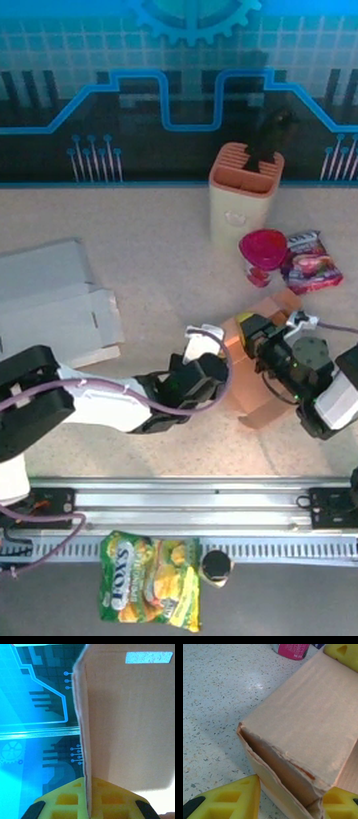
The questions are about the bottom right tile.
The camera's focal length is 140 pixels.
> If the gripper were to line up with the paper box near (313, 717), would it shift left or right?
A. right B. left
A
